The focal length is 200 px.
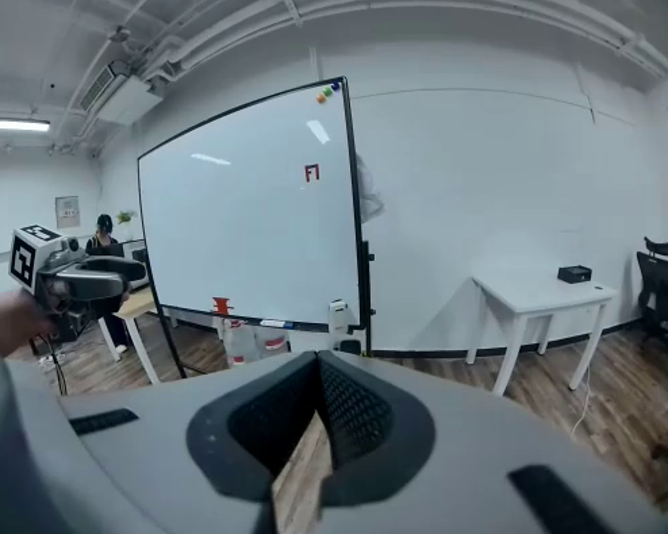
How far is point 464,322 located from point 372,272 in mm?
888

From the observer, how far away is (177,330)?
2295 mm

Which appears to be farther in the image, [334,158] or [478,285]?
[478,285]

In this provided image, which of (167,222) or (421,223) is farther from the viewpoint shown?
(421,223)

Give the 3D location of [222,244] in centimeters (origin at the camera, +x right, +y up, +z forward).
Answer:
(-48.2, 9.7, 80.4)

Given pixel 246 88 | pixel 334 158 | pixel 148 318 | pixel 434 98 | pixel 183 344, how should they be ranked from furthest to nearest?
pixel 148 318, pixel 183 344, pixel 246 88, pixel 434 98, pixel 334 158

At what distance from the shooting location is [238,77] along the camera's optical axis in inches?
56.02

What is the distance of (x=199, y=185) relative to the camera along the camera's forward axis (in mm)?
762

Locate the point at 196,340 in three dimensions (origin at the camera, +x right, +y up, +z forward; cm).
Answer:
(-165.4, -91.8, 211.4)

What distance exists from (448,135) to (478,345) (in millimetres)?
1713

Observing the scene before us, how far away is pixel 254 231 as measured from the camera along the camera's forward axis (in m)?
0.757

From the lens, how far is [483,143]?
1.200m

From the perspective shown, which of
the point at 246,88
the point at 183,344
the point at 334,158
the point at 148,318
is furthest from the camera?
the point at 148,318

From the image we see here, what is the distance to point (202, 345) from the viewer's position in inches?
79.29

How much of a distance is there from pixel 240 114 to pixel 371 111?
110.3 centimetres

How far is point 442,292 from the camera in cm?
153.5

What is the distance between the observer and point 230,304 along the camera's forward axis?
34.36 inches

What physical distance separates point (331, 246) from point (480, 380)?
5.367 feet

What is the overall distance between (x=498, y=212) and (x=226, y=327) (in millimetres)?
2328

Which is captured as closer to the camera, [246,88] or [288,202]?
[288,202]

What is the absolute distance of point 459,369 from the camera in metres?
1.504

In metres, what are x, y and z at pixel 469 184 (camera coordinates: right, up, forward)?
(1.007, 0.588, 1.301)

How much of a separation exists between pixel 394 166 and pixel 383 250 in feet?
2.084
